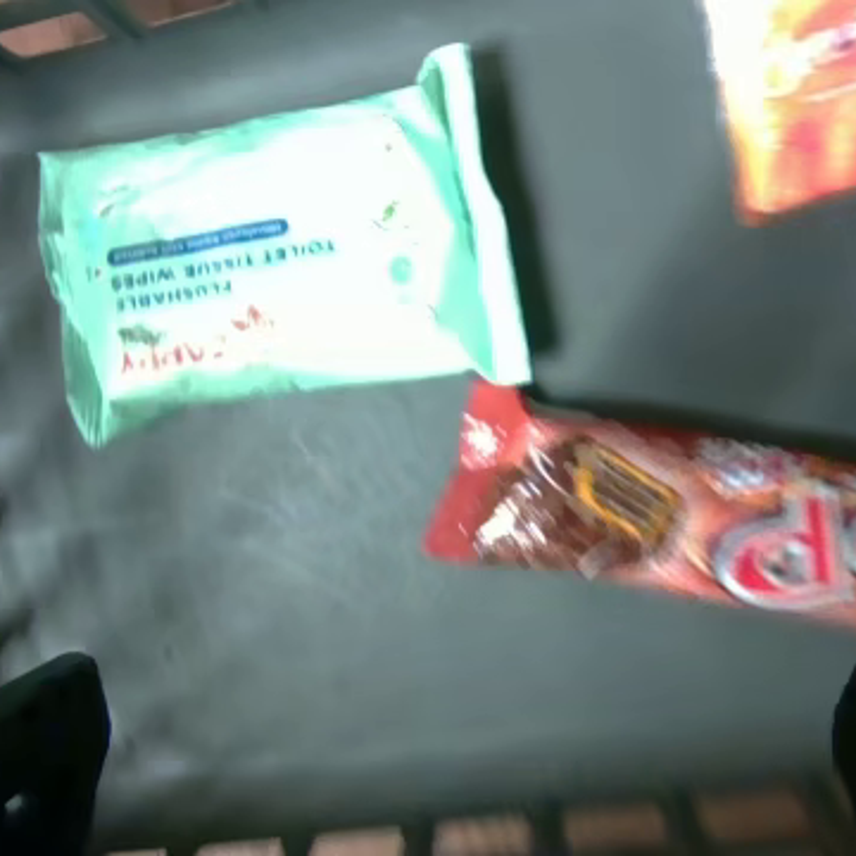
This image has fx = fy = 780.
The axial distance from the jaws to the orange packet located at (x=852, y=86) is 12.6cm.
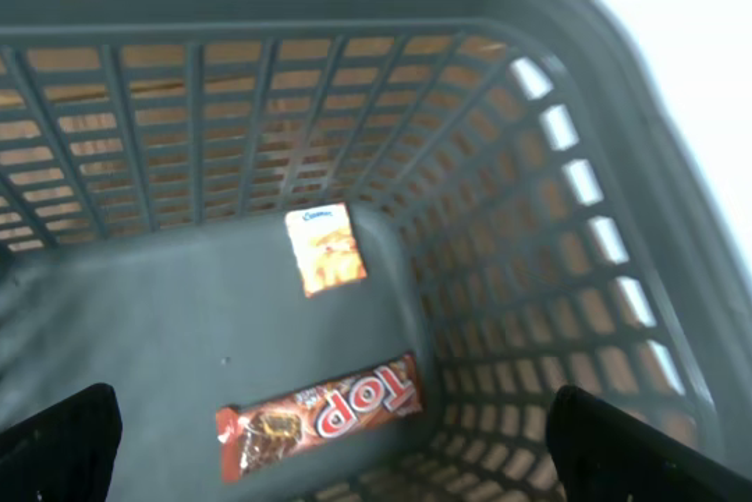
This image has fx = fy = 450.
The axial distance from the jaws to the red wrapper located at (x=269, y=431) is 18.3cm.
